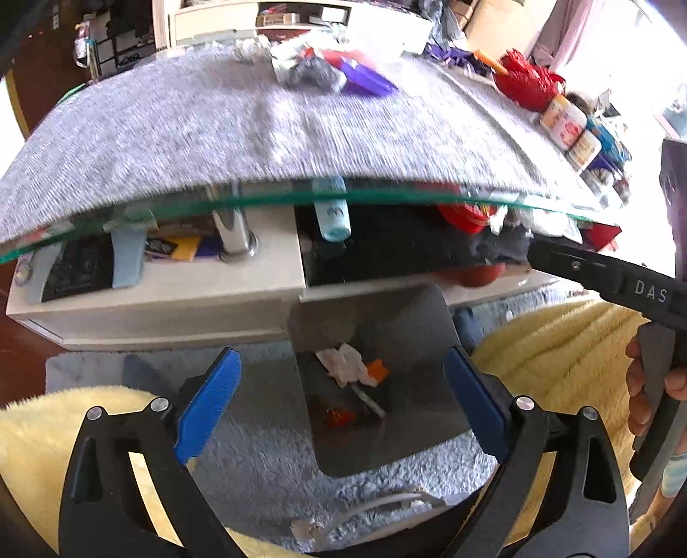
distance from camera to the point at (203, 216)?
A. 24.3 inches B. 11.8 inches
B
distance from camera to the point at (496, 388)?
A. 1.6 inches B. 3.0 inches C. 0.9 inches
B
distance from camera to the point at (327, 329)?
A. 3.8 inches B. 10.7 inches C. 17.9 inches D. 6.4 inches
B
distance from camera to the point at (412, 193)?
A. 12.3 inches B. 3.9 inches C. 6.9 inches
C
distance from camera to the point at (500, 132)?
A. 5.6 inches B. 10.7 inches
B
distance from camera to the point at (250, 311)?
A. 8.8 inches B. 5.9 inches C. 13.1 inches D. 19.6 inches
C
